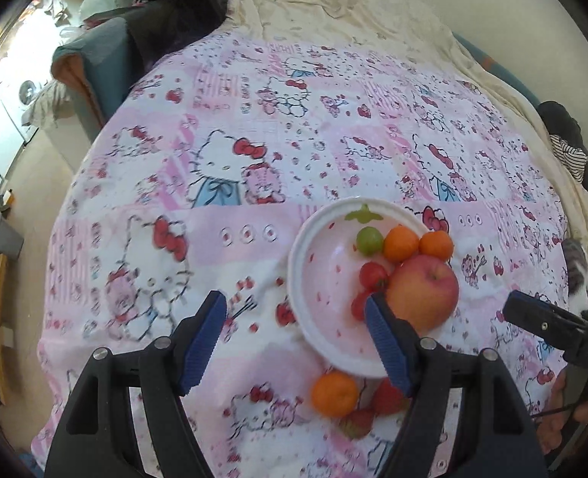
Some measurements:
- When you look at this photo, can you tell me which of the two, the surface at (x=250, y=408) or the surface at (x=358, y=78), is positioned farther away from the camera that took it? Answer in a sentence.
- Of the surface at (x=250, y=408) and the surface at (x=358, y=78), the one farther from the camera is the surface at (x=358, y=78).
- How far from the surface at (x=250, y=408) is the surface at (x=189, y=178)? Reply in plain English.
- Straight-line distance, the surface at (x=189, y=178) to the surface at (x=250, y=408): 24.3 cm.
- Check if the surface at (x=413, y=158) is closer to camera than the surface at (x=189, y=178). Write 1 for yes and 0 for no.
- 0
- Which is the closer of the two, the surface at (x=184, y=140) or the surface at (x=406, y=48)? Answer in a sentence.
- Between the surface at (x=184, y=140) and the surface at (x=406, y=48), the one closer to the camera is the surface at (x=184, y=140).
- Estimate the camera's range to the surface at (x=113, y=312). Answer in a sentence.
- The estimated depth of the surface at (x=113, y=312) from the camera is 17.5 cm.
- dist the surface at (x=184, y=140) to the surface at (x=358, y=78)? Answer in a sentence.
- In the real scene, the surface at (x=184, y=140) and the surface at (x=358, y=78) are separated by 40.0 cm, point to point.
